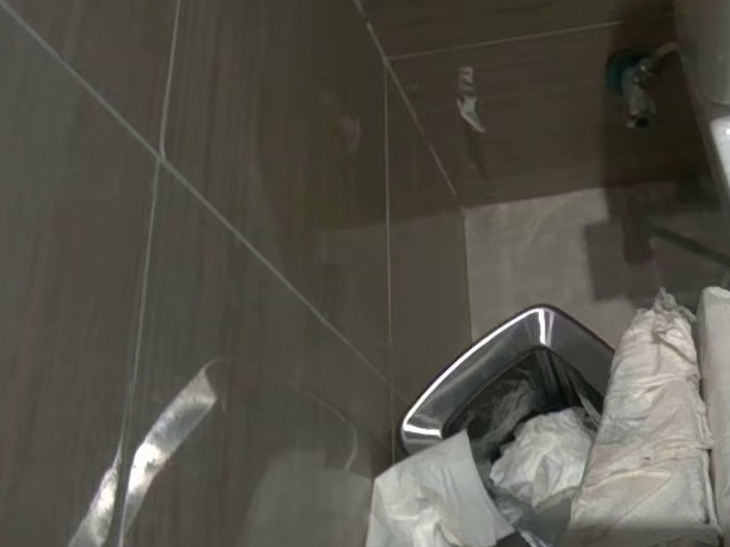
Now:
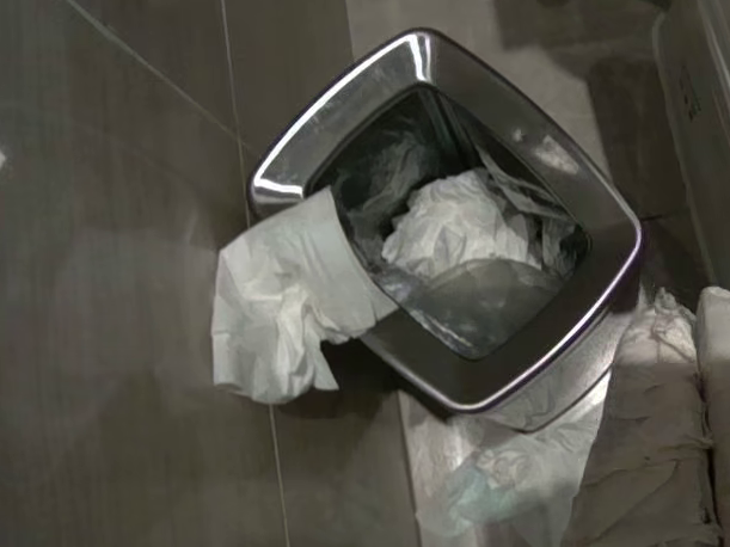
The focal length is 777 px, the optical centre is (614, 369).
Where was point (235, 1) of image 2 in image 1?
[397, 278]
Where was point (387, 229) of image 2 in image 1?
[495, 455]
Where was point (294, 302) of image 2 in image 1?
[427, 522]
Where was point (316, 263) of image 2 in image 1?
[451, 491]
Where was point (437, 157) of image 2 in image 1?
[543, 397]
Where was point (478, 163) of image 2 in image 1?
[576, 403]
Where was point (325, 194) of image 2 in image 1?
[463, 435]
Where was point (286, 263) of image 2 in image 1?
[427, 491]
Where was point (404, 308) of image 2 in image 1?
[518, 531]
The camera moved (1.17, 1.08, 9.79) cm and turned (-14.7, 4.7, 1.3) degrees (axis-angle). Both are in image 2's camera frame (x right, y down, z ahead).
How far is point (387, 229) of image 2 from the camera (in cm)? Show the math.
Match in image 1: (495, 455)
Lens distortion: small
Corrected for the turn = (495, 455) rotated by (14.7, -4.7, -1.3) degrees = (428, 258)
Shift in x = 428 - 387 = 41 px
Pixels from centre = 428 - 614 = -186 px
Depth = (focal length · move right - pixels from centre · move ahead) / shift = (777 · 1.17 - (-186) · 9.79) / 41 = (909.09 - (-1820.94)) / 41 = 2730.03 / 41 = 66.6 cm
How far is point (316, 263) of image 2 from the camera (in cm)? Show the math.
Match in image 1: (451, 491)
Lens distortion: small
Corrected for the turn = (451, 491) rotated by (14.7, -4.7, -1.3) degrees = (385, 295)
Shift in x = 385 - 316 = 69 px
Pixels from centre = 385 - 614 = -229 px
Depth = (focal length · move right - pixels from centre · move ahead) / shift = (777 · 1.17 - (-229) · 9.79) / 69 = (909.09 - (-2241.91)) / 69 = 3151 / 69 = 45.7 cm
